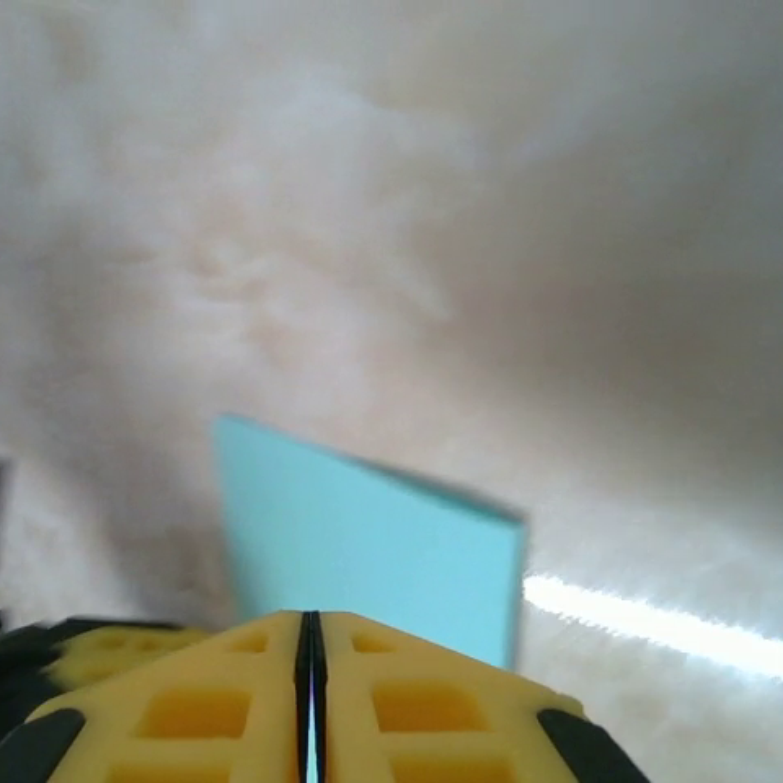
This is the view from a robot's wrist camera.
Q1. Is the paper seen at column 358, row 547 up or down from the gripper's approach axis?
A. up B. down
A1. B. down

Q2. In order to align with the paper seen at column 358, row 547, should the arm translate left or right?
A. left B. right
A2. B. right

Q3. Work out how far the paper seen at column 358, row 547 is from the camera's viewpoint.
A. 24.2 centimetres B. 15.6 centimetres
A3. B. 15.6 centimetres

